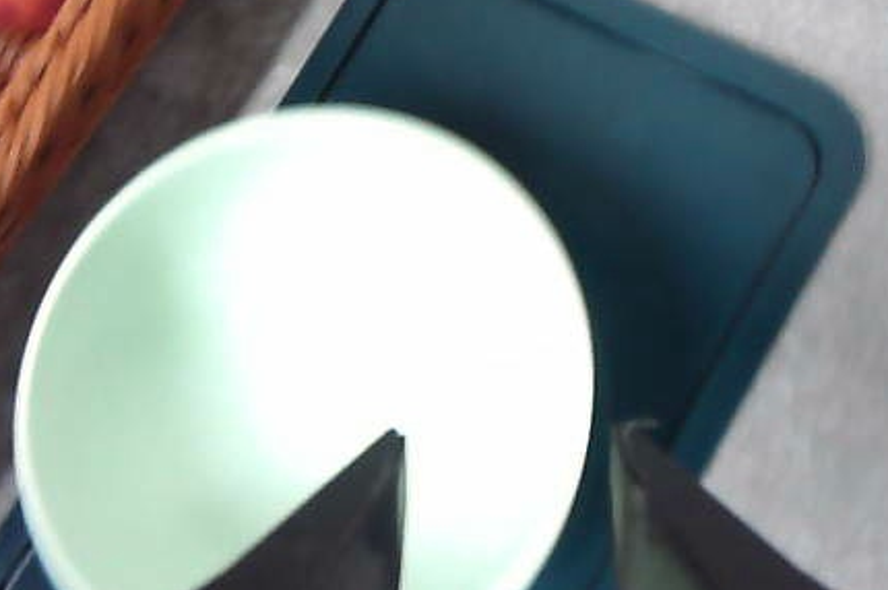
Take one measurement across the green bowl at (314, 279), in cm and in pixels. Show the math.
Actual size ≈ 13.2 cm
Opposite edges: (30, 339), (587, 438)
Apparent size = √((587 - 30)² + (438 - 339)²) = 566 px
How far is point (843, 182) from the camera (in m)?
0.26
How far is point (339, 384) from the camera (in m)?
0.26
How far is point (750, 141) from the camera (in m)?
0.27
